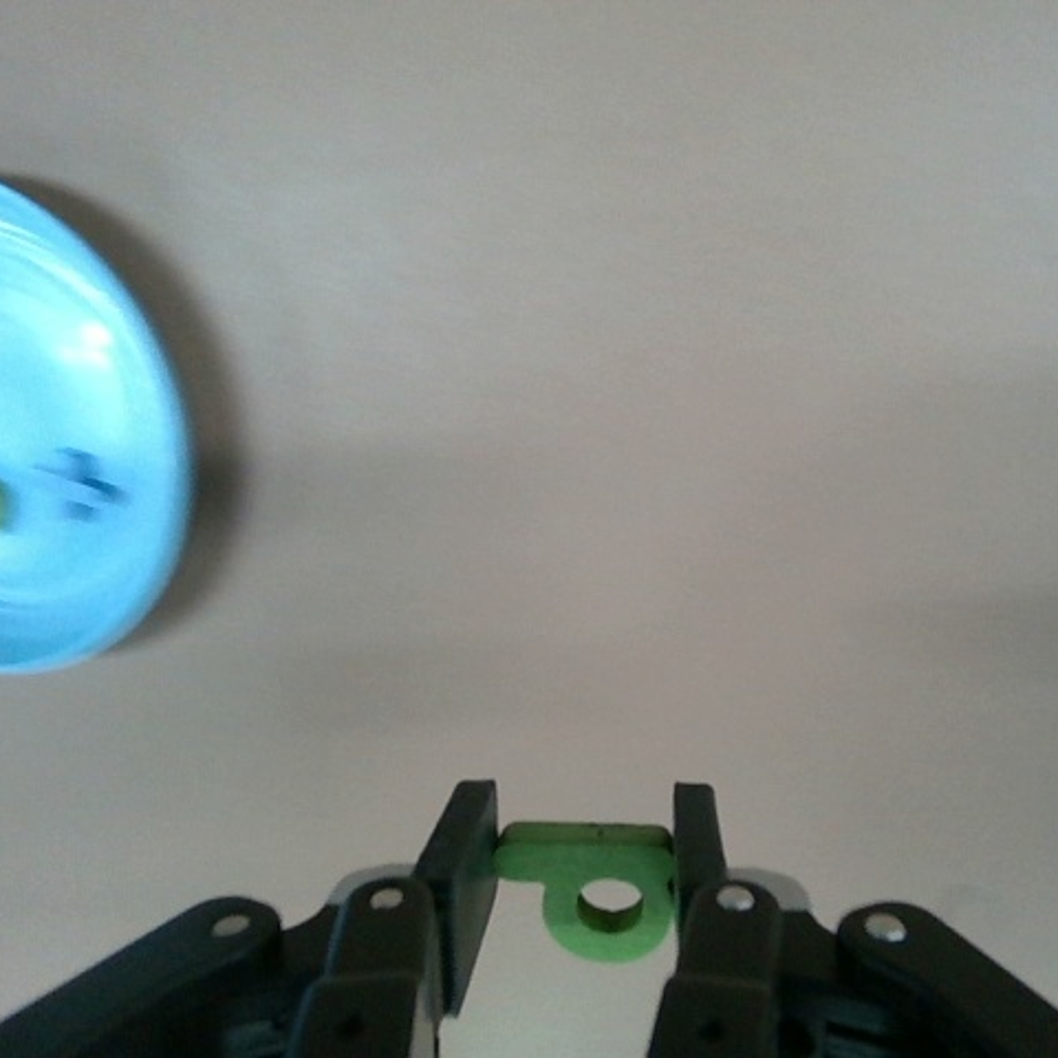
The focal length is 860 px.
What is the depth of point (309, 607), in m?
0.352
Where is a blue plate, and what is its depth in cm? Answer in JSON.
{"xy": [58, 457], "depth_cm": 34.6}
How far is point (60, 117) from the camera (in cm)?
31.6
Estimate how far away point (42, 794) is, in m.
0.397
